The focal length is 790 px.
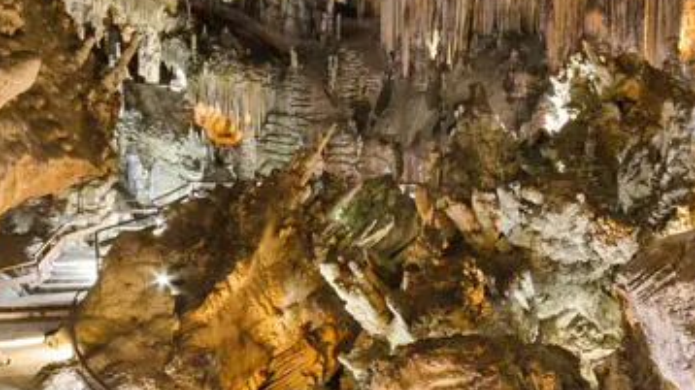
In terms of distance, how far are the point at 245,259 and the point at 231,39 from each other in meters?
8.83

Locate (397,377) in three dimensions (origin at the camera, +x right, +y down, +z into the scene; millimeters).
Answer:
(558, 1965, 8552)

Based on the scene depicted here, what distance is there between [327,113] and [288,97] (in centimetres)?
100

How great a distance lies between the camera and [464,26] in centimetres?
1581

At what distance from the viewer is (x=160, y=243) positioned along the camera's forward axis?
11.8 metres

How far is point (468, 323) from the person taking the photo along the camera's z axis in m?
10.2

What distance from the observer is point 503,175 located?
37.7ft

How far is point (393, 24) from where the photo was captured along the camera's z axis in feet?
51.6

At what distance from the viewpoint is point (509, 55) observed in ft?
57.6

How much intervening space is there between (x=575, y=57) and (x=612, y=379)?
7.09m

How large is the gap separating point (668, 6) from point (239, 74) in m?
9.83

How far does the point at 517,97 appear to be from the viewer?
17106mm

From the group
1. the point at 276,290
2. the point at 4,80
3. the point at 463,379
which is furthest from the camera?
the point at 276,290

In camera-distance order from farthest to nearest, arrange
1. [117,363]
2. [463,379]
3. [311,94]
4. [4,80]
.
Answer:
[311,94] → [117,363] → [463,379] → [4,80]

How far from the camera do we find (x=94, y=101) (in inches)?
252

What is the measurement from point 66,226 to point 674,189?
8.84m

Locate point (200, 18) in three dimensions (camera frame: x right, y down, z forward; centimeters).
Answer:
(-350, -432, 1955)

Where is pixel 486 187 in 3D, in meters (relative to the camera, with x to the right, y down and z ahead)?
(2.06, -0.12, 11.40)

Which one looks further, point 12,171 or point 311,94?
point 311,94

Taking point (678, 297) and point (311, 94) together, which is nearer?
point (678, 297)

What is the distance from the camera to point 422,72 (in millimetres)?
18699

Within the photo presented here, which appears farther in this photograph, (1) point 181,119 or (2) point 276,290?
(1) point 181,119

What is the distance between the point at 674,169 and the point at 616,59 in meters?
2.71
